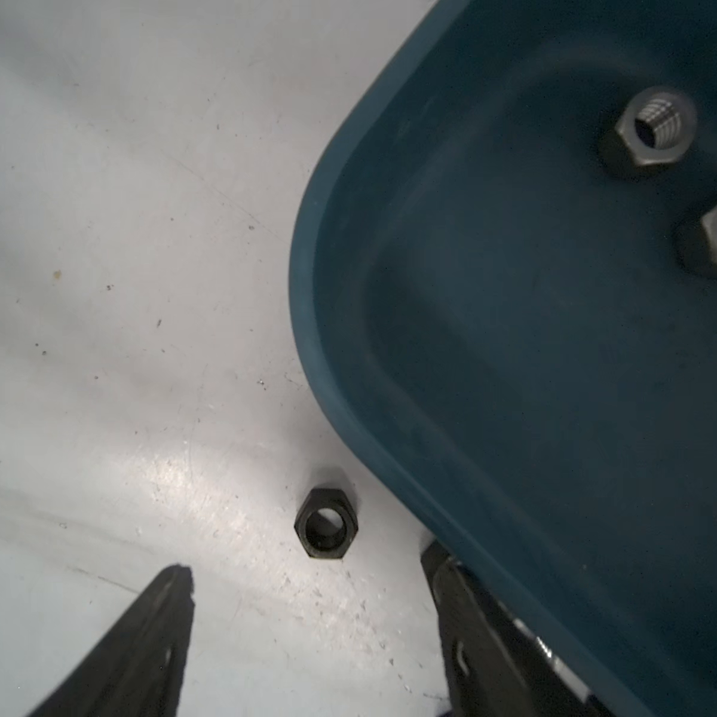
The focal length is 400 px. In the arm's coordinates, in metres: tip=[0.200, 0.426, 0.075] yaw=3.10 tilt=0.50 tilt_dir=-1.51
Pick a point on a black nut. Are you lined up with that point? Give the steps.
Black nut: at (328, 521)
Where the gripper would land: (326, 515)
Error right in the image ≈ 0.000 m
Error up in the image ≈ -0.005 m
Image right, in the arm's axes = (cos(yaw), sin(yaw)) = (cos(3.10), sin(3.10)) = (-0.999, 0.042)
Image up, in the arm's axes = (-sin(yaw), cos(yaw)) = (-0.042, -0.999)
Move = error right × image right + error up × image up = 0.000 × (-0.999, 0.042) + (-0.005) × (-0.042, -0.999) = (0.000, 0.005) m
New position = tip + move = (0.200, 0.426) + (0.000, 0.005) = (0.200, 0.431) m
Length of the move = √(0.000² + 0.005²) = 0.005 m
Lined up (within 0.02 m)? 0.005 < 0.02, so yes
